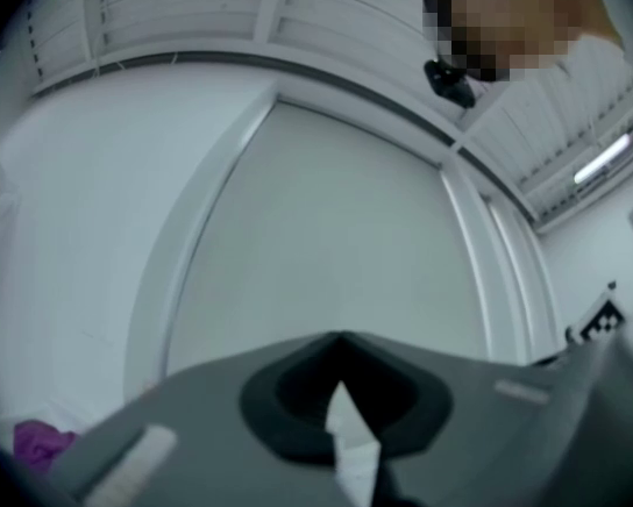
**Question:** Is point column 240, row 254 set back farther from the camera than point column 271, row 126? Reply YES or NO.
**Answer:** NO.

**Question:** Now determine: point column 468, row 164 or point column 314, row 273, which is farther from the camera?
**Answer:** Point column 468, row 164.

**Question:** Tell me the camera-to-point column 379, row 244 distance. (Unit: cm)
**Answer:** 71.1 cm.

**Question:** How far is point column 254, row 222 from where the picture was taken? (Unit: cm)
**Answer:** 59.4 cm.

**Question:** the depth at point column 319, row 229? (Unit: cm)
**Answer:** 65.6 cm.

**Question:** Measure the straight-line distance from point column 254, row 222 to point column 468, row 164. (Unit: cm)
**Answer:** 205.7 cm.

